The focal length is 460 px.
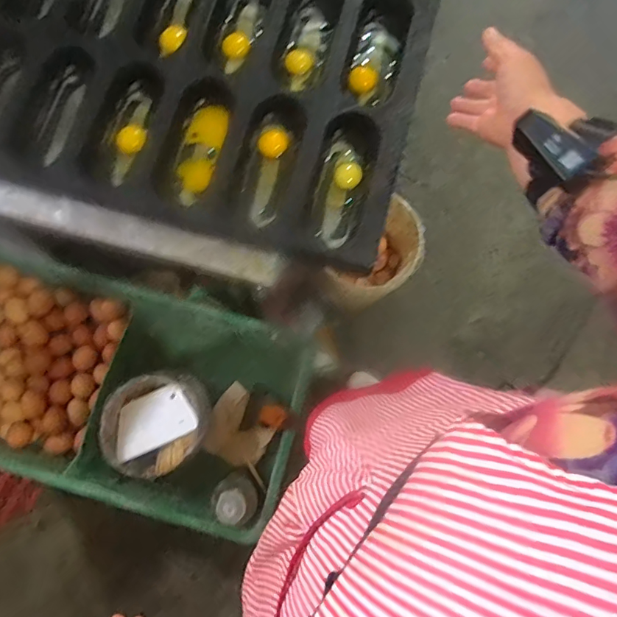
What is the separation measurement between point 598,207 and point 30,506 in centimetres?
136.1

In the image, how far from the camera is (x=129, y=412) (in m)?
0.794

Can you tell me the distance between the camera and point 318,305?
1342mm

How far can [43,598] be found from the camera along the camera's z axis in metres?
1.150

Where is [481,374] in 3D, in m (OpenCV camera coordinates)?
(0.439, 0.169, 1.207)

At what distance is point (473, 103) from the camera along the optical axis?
0.543m

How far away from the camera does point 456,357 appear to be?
122.5cm

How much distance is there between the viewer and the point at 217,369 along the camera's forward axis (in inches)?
36.13

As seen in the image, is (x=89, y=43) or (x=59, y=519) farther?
(x=59, y=519)

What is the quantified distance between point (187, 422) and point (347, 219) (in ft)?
1.411

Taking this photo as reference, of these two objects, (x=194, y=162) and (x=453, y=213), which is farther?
(x=453, y=213)

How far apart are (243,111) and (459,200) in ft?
3.299

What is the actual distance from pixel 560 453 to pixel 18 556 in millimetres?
1403

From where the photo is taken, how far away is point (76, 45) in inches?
23.65

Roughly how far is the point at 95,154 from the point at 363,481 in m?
0.511

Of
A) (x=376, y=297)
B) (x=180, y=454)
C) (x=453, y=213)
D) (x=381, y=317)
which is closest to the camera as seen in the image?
(x=180, y=454)

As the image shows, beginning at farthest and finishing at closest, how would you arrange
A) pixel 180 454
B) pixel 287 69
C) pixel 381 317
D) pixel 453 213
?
pixel 453 213 → pixel 381 317 → pixel 180 454 → pixel 287 69

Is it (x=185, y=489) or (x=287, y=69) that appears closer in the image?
(x=287, y=69)

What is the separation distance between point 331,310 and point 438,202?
1.619 feet

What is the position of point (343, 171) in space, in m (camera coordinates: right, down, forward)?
(0.043, -0.175, 0.595)

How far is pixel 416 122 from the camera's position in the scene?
1.410 metres

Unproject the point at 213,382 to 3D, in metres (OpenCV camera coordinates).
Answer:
(-0.191, 0.149, 0.913)

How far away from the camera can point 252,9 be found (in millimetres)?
655
